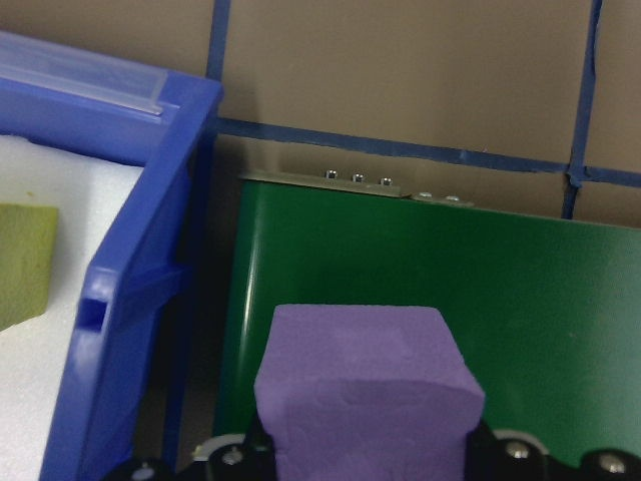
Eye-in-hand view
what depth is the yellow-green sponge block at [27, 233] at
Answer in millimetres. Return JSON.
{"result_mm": 227}
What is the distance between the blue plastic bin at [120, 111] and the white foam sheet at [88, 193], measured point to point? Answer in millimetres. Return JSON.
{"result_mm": 57}
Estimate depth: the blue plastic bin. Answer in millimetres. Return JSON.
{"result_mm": 226}
